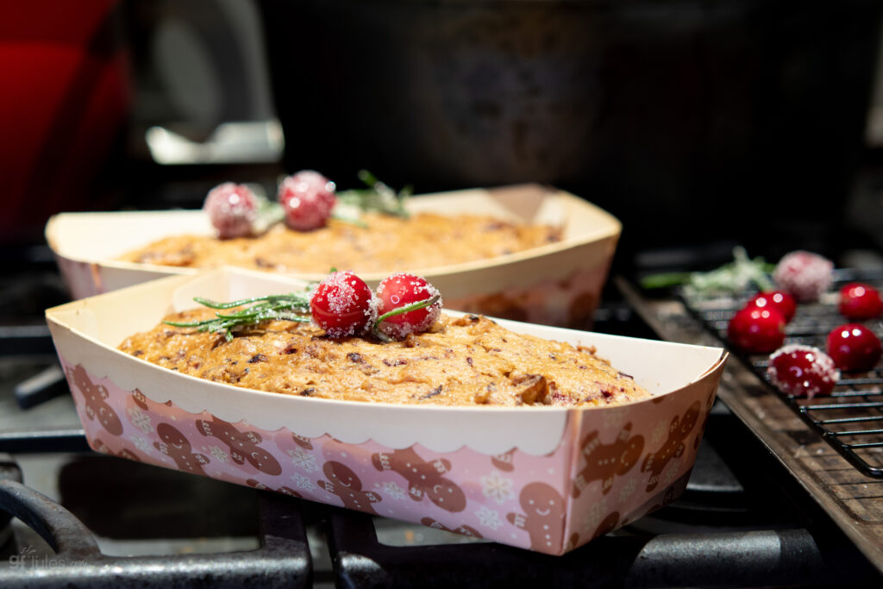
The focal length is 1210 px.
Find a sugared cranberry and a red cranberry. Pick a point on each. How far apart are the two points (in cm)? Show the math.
Sugared cranberry: at (343, 304), depth ≈ 32.9 cm
Red cranberry: at (803, 371), depth ≈ 35.1 cm
Offset in the image plane ≈ 13.2 cm
Depth offset = 35.1 − 32.9 = 2.2 cm
Distance = √(offset in the image plane² + depth offset²) = √(13.2² + 2.2²) = 13.4 cm
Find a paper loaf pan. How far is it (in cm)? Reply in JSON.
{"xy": [396, 443], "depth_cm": 29.0}
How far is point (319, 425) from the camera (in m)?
0.296
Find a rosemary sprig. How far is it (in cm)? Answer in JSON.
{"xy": [277, 314], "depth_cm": 34.8}
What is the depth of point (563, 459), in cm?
27.5
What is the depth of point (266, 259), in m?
0.425
